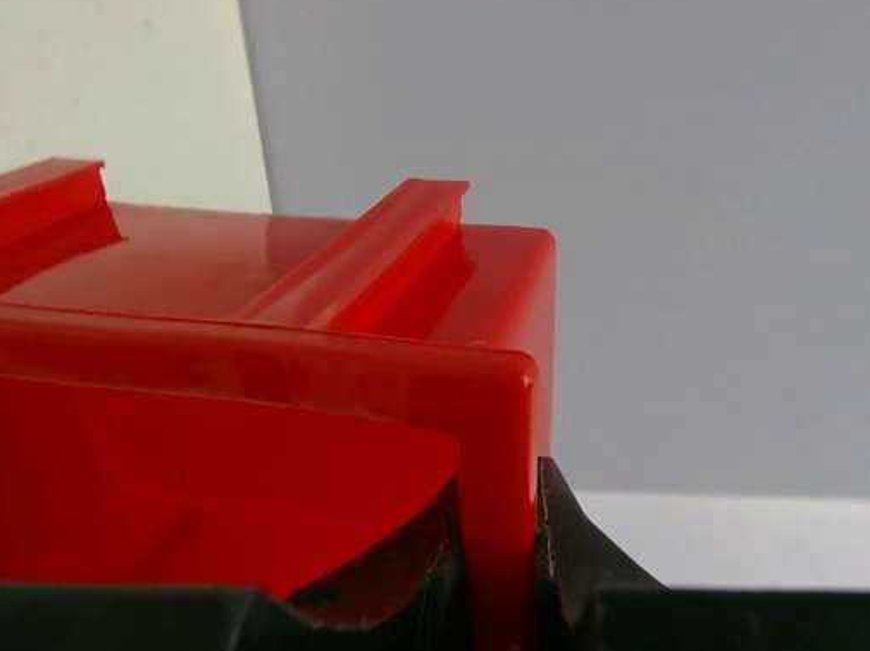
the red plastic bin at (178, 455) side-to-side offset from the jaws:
left by 4.1 inches
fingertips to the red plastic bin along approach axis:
1.3 inches
